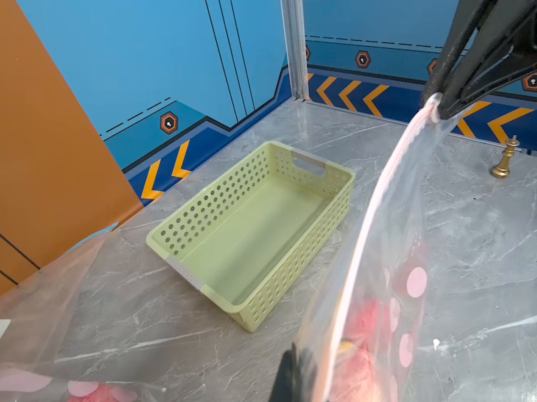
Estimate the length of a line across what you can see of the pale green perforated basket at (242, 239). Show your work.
Physical size ~ 21.8 cm
Edge pixels: (215, 180), (310, 259)
Size in the image = sqrt((310 - 215)**2 + (259 - 180)**2) = 124 px
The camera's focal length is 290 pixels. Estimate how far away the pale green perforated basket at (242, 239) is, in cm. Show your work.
Distance from the camera = focal length * physical size / size in the image = 290 * 21.8 / 124 = 51.0 cm
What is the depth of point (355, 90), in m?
0.855
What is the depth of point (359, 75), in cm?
82.3
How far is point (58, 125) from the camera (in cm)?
47.2
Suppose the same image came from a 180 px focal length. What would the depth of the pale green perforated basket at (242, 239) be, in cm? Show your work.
Distance from the camera = focal length * physical size / size in the image = 180 * 21.8 / 124 = 31.6 cm
